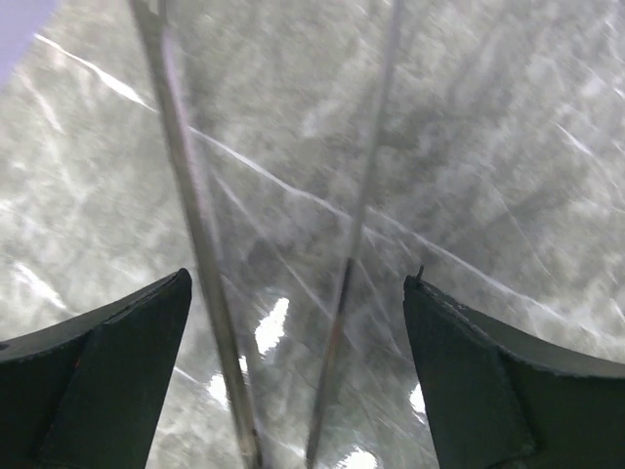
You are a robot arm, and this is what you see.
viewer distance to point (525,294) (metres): 0.156
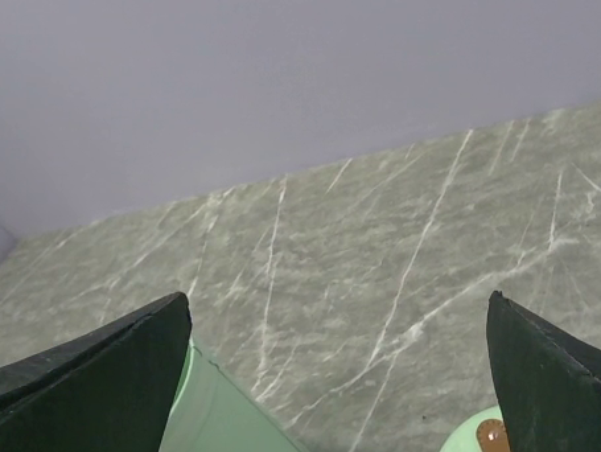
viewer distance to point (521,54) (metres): 0.514
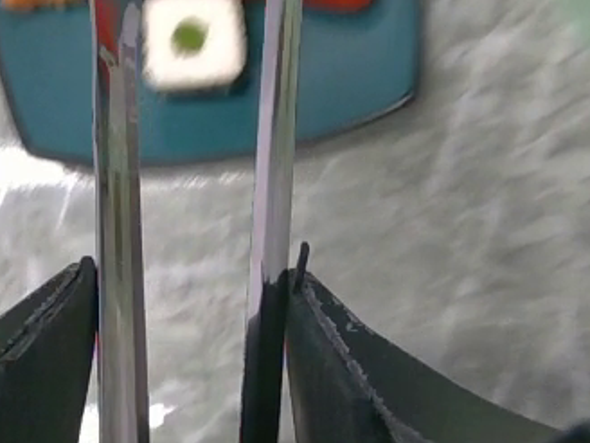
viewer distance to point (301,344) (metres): 0.121
